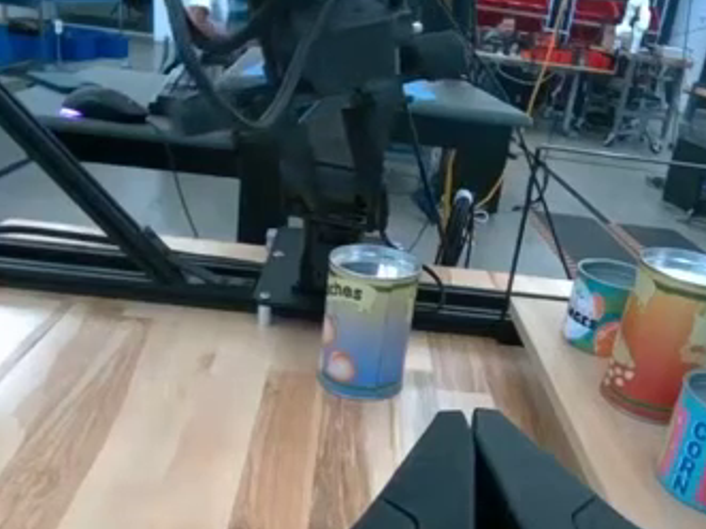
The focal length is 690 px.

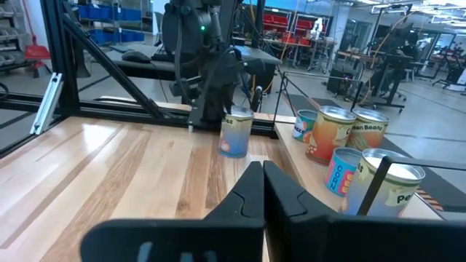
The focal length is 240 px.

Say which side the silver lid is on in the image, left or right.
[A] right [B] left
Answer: A
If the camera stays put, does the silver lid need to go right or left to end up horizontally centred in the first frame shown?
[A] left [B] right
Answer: A
